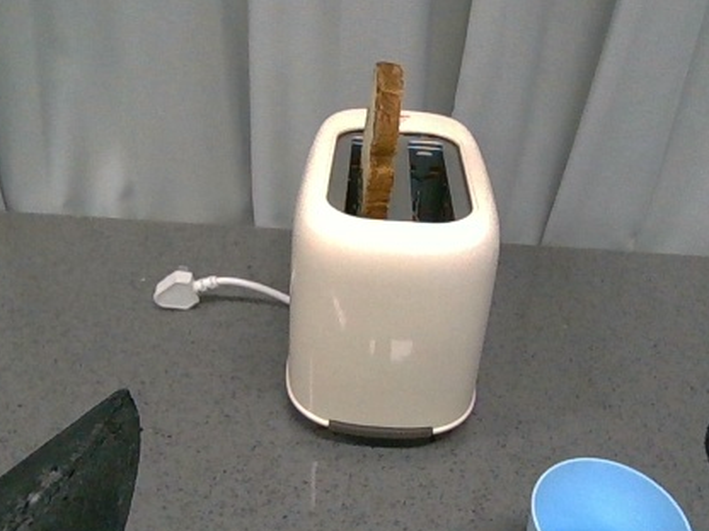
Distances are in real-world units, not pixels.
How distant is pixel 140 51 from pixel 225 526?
1.494ft

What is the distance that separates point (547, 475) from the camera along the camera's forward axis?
348 mm

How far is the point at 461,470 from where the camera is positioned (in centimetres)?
45.6

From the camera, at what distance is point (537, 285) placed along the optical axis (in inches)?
26.02

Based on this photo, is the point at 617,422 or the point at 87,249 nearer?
the point at 617,422

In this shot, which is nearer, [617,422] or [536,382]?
[617,422]

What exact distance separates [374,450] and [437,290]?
135 millimetres

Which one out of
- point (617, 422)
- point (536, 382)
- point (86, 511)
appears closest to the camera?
point (86, 511)

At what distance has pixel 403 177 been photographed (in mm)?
466

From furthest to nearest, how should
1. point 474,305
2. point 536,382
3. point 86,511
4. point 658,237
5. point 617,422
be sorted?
point 658,237
point 536,382
point 617,422
point 474,305
point 86,511

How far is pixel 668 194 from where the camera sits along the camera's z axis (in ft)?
2.272

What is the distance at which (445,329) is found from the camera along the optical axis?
421 millimetres

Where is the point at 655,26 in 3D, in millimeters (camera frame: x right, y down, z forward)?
(260, -207, 593)

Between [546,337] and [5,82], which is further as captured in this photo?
[5,82]

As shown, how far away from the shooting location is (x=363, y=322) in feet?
1.372

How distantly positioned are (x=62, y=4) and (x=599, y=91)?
50.3cm

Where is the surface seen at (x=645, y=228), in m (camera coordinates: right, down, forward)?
(0.306, -0.038, 0.715)

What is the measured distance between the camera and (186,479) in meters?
0.439

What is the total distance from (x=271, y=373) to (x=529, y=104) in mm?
355

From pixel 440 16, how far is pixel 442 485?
42.0 centimetres

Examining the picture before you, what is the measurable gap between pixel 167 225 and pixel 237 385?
28.0 cm

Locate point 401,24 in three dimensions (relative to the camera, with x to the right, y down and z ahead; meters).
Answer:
(0.042, -0.217, 0.622)

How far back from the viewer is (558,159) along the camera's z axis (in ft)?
2.261
